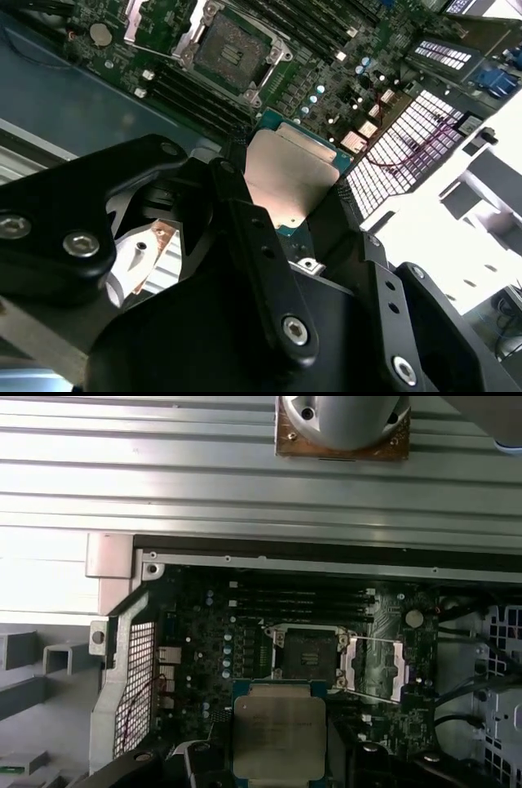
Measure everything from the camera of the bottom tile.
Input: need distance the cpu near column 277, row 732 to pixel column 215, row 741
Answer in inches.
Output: 1.6
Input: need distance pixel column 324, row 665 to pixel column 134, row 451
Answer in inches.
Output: 13.3
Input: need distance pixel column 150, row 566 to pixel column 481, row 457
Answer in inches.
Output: 16.1
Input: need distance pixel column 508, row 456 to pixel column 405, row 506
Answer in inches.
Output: 5.5
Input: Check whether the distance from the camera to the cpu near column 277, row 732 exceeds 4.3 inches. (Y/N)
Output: Y
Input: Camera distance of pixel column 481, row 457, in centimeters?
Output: 38.8
